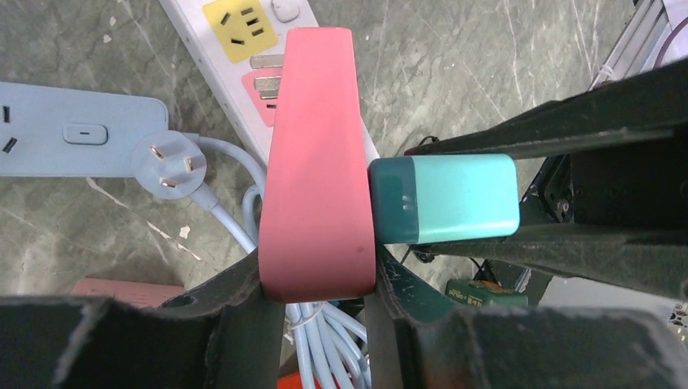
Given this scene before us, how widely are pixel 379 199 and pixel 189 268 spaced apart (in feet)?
0.58

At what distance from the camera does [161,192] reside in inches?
7.04

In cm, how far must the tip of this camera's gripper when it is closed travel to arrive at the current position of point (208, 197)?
8.3

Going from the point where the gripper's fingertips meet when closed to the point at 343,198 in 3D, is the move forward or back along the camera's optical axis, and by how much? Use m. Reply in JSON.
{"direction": "back", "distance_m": 0.054}

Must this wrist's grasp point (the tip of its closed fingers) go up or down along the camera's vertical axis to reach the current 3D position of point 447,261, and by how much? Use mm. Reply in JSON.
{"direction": "down", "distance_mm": 47}

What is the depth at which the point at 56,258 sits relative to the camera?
0.645ft

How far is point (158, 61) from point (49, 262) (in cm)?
13.3

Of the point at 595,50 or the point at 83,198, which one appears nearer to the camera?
the point at 83,198

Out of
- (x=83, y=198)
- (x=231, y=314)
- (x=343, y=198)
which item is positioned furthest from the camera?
(x=83, y=198)

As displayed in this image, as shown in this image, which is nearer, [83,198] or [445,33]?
[83,198]

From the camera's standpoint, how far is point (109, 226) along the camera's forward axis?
208mm

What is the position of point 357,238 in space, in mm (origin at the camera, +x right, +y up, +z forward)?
(4, -11, 89)

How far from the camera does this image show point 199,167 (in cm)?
18.2

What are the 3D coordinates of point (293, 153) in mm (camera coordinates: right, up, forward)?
(-15, 13, 106)

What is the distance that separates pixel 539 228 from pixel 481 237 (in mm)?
33

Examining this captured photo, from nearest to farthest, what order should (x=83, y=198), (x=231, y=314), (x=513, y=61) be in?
(x=231, y=314), (x=83, y=198), (x=513, y=61)

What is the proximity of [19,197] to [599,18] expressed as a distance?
1.999 ft

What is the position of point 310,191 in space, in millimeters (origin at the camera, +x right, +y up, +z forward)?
(-9, 1, 97)

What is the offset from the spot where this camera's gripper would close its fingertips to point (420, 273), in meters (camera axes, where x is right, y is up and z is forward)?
(0.079, -0.055, 0.182)

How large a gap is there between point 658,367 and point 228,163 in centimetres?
23.5

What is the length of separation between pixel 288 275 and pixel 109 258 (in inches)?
6.96

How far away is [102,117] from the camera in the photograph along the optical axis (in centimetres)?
17.8

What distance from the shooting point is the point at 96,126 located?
176mm

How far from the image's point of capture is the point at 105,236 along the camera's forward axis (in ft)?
0.68

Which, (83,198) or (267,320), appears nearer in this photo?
(267,320)

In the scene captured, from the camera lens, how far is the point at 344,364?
23.4 cm

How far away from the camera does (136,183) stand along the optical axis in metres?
0.21
